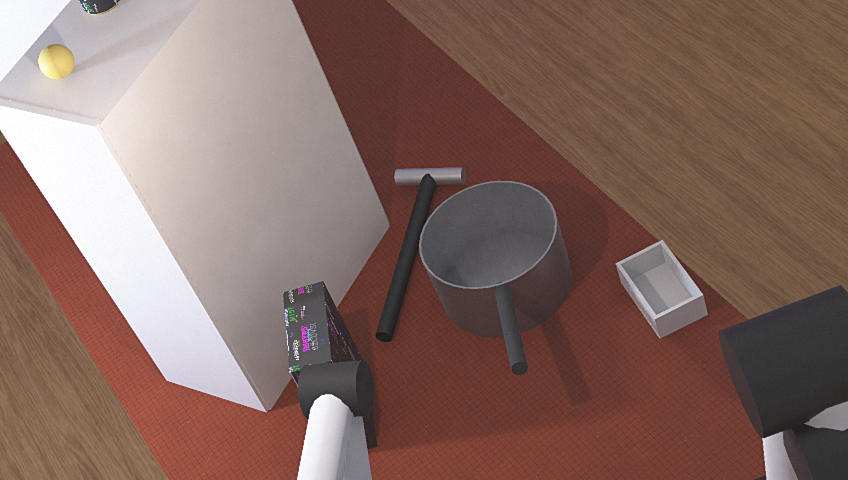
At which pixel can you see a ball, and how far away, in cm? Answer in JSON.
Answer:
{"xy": [56, 61], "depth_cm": 192.6}

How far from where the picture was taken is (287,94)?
218.0 centimetres

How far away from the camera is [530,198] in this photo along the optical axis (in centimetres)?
230.6

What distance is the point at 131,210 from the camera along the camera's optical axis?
200.2 centimetres

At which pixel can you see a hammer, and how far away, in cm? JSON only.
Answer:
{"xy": [412, 236], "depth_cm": 241.3}

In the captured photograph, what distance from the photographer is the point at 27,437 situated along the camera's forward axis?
3.640 meters

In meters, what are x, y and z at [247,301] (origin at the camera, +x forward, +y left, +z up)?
(2.198, 0.243, -0.085)

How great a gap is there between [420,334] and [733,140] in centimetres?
154.8

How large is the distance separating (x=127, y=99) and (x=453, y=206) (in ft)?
1.930

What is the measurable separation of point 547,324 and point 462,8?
2088 mm

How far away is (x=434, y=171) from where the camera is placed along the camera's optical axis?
2489 mm

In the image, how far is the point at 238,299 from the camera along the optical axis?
2179 millimetres

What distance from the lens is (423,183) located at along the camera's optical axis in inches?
97.63

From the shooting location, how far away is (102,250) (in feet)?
7.019

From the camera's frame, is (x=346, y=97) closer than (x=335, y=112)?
No

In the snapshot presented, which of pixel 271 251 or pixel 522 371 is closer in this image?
pixel 522 371

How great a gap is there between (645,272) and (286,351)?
526 mm

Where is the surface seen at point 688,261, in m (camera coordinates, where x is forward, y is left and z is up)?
(3.447, -0.570, -0.046)

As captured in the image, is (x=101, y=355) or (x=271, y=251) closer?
(x=271, y=251)
